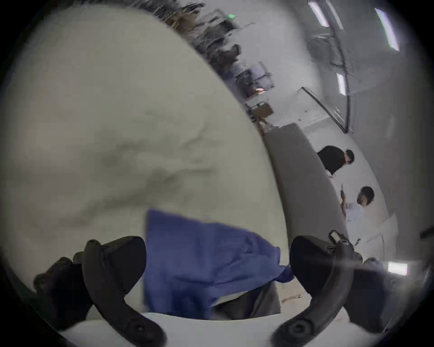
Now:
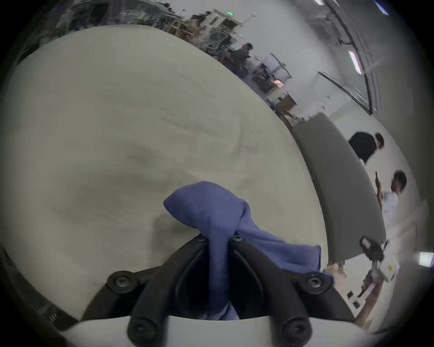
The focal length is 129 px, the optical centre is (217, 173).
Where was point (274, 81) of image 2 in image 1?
[257, 88]
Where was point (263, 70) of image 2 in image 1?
[249, 76]
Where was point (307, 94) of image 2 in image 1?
[285, 105]
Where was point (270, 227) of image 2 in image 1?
[221, 218]
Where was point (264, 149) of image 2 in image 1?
[227, 146]
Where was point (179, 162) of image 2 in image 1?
[135, 141]
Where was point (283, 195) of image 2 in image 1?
[240, 191]
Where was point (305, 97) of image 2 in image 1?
[284, 107]
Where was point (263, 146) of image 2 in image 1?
[226, 143]
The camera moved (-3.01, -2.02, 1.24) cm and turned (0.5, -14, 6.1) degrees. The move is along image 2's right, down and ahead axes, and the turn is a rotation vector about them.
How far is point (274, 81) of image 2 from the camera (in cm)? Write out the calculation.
In image 1: (257, 88)
Lens distortion: too large to triangulate
Depth by eye ≈ 547.5 cm
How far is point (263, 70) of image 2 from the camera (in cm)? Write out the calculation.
In image 1: (249, 76)
Lens distortion: too large to triangulate
Depth by eye ≈ 506.7 cm
